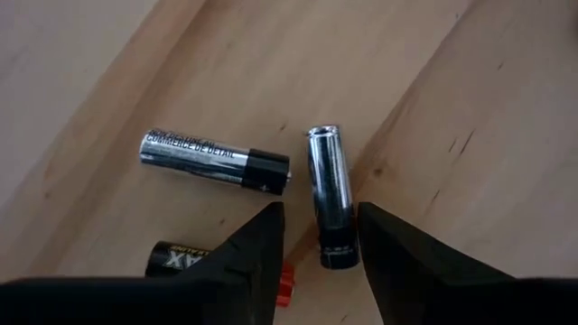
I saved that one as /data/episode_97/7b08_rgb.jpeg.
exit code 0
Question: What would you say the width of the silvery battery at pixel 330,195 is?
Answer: Approximately 13 millimeters.

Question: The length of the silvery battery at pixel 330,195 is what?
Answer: Approximately 48 millimeters.

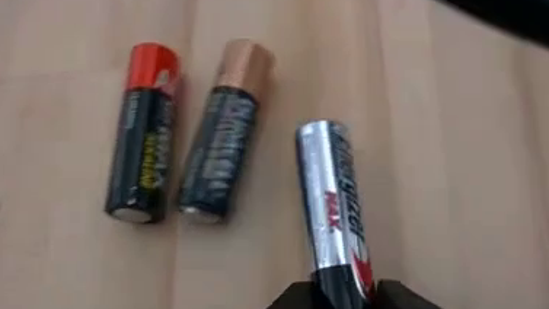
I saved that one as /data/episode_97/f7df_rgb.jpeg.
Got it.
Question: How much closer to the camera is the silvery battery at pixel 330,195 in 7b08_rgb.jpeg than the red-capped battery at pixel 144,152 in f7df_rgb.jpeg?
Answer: 22 millimeters.

